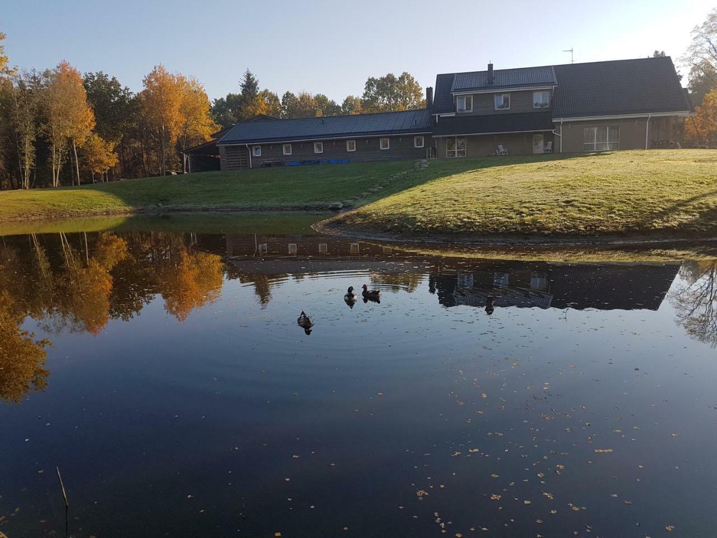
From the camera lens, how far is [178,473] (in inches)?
264

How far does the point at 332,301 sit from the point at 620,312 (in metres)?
6.87

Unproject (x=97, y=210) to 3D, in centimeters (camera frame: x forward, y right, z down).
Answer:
(5166, -2457, -546)

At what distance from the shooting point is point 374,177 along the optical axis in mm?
47656

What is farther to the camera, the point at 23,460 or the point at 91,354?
the point at 91,354

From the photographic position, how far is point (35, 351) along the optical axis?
1154 cm

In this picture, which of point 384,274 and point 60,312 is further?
point 384,274

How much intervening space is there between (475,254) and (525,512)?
49.7 feet

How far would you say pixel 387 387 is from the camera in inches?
348

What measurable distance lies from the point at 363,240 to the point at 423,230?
281cm

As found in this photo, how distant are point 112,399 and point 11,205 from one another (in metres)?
50.3

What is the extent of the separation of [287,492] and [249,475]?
2.03 feet

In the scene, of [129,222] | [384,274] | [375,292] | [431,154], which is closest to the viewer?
[375,292]

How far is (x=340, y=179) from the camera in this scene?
1950 inches

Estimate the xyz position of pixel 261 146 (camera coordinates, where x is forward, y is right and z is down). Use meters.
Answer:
(62.78, -11.13, -14.02)

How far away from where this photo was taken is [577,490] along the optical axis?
612 centimetres

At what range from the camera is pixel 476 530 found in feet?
18.2

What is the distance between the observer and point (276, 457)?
693 cm

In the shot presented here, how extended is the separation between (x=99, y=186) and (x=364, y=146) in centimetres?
2900

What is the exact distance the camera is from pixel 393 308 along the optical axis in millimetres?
13281

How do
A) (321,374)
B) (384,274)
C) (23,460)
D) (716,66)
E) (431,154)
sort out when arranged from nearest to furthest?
1. (23,460)
2. (321,374)
3. (384,274)
4. (431,154)
5. (716,66)

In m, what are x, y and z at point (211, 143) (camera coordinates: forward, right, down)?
(65.38, -17.53, -15.00)

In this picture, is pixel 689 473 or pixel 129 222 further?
pixel 129 222
